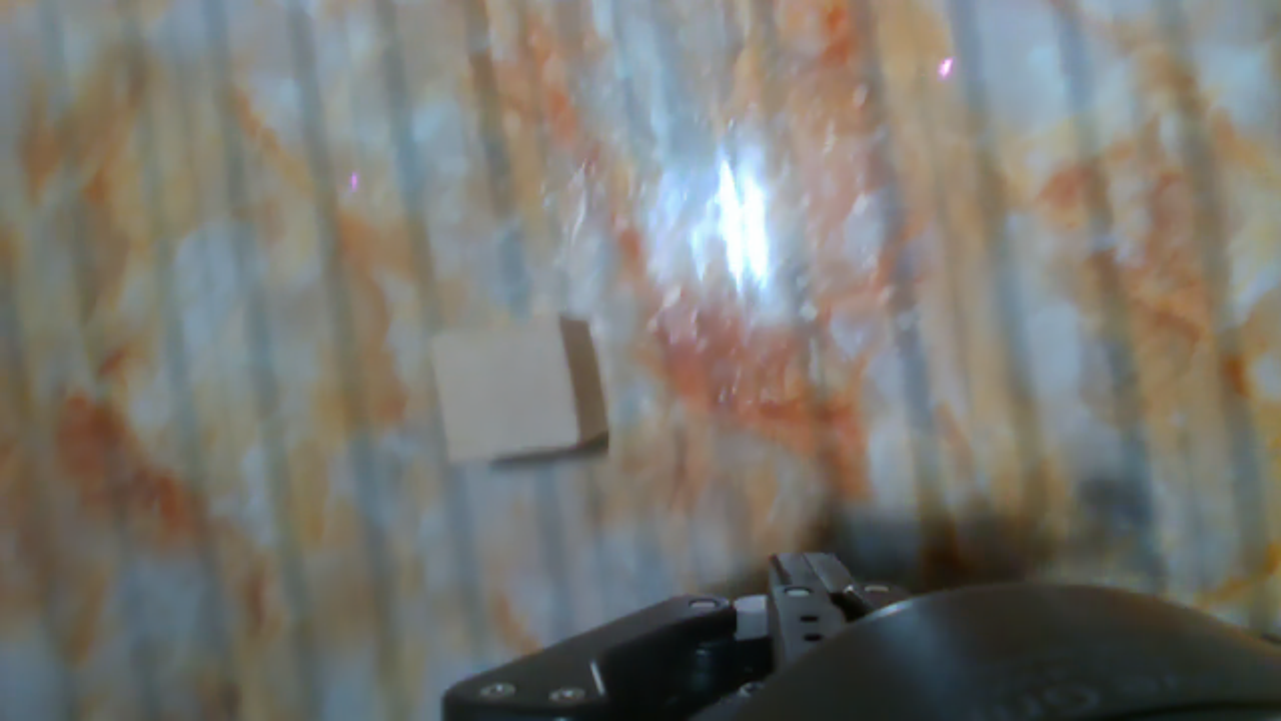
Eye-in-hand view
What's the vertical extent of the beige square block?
63 mm
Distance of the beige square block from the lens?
379 mm
